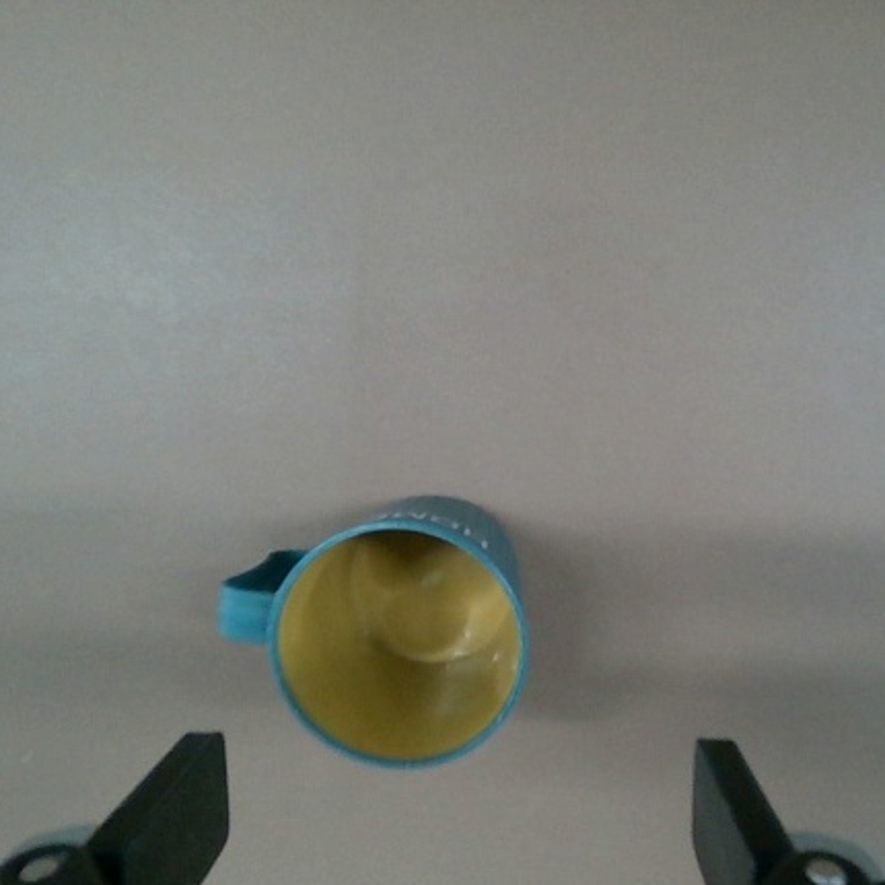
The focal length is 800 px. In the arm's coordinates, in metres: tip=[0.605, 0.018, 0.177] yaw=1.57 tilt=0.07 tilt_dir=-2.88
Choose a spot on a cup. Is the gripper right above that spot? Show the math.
Cup: at (394, 628)
Spot straight below the gripper: (498, 581)
Gap right in the picture ~ -0.047 m
Gap up in the picture ~ -0.021 m
Picture right, in the arm's axes = (cos(yaw), sin(yaw)) = (cos(1.57), sin(1.57)) = (0.001, 1.000)
Picture up, in the arm's axes = (-sin(yaw), cos(yaw)) = (-1.000, 0.001)
Move = gap right * picture right + gap up * picture up = -0.047 * (0.001, 1.000) + (-0.021) * (-1.000, 0.001) = (0.021, -0.047) m
Goal = tip + move = (0.605, 0.018) + (0.021, -0.047) = (0.626, -0.029) m
Distance to move = sqrt(0.021**2 + (-0.047)**2) = 0.051 m
Lined up (within 0.02 m)? 0.051 >= 0.02, so no
